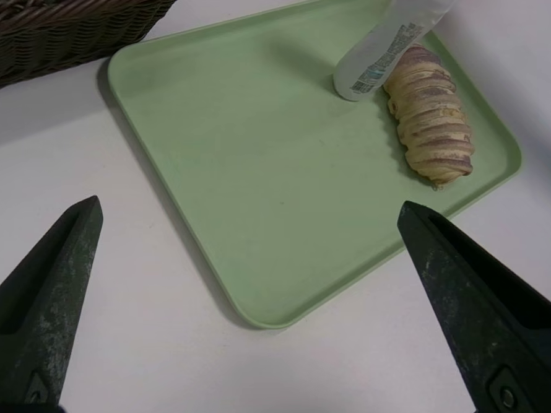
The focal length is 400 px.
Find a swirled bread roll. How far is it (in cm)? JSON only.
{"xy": [435, 132], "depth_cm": 36.5}
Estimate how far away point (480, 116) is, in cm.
44.7
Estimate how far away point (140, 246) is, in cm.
30.0
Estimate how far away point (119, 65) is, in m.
0.34
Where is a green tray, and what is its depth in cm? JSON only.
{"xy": [289, 178], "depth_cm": 35.1}
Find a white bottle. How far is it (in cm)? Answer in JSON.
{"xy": [366, 65], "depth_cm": 35.9}
